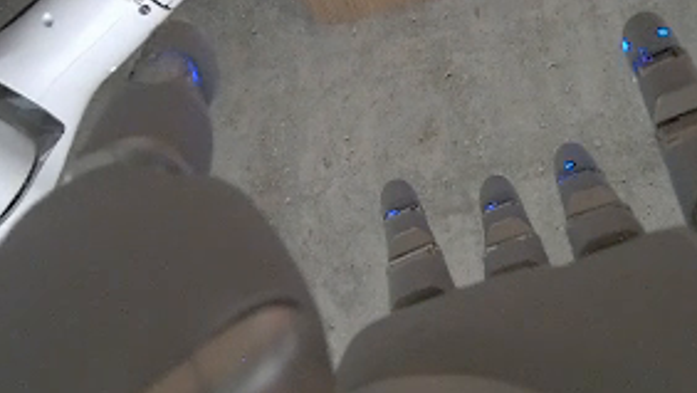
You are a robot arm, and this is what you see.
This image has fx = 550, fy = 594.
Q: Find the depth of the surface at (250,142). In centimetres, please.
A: 82.5 centimetres
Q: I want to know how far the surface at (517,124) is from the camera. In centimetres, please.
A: 75.3 centimetres
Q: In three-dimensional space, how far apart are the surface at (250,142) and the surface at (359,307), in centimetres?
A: 27.4 centimetres
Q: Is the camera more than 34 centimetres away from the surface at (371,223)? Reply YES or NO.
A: YES
